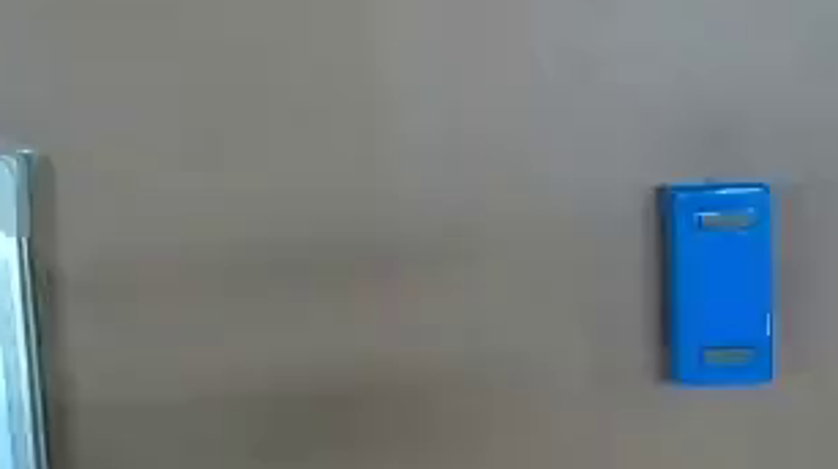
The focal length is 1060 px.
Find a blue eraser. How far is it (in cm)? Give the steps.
Pixel: (719, 227)
Endpoints: (719, 184), (719, 385)
Size in pixels = 385 - 184 = 201 px
True size ≈ 10.8 cm
Depth = focal length · true size / size in pixels = 1060 · 10.8 / 201 = 57.0 cm
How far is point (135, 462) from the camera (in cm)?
60.2
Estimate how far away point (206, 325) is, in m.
0.594
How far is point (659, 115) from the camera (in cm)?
57.8
